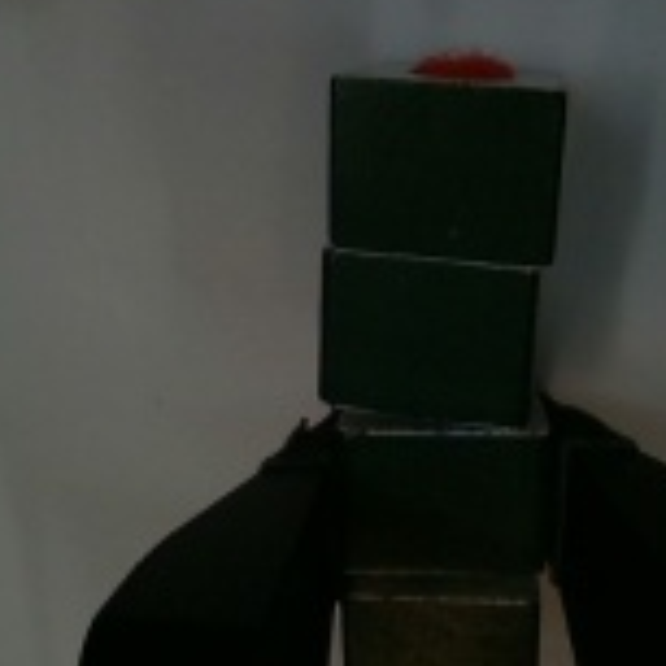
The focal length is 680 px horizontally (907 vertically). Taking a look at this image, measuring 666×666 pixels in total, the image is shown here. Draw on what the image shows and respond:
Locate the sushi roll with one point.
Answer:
(441, 280)

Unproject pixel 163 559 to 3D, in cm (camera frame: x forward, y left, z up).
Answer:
(8.6, 2.1, -2.1)

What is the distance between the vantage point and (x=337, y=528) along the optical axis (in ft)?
0.399

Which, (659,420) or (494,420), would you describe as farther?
(659,420)

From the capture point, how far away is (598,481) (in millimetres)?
100

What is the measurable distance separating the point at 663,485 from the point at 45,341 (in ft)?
0.552

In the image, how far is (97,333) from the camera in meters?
0.195

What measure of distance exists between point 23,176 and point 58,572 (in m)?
0.102

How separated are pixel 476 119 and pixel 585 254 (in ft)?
0.169

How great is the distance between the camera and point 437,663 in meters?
0.126

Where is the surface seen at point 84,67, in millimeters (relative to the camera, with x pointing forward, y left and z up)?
(171, 60, 48)

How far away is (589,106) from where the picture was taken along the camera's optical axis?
139 mm

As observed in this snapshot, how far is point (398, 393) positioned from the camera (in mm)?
121

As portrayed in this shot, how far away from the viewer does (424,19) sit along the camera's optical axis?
0.144 m

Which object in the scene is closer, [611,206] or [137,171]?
[611,206]

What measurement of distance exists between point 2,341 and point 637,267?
17.5cm

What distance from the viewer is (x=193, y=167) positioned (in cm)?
17.1
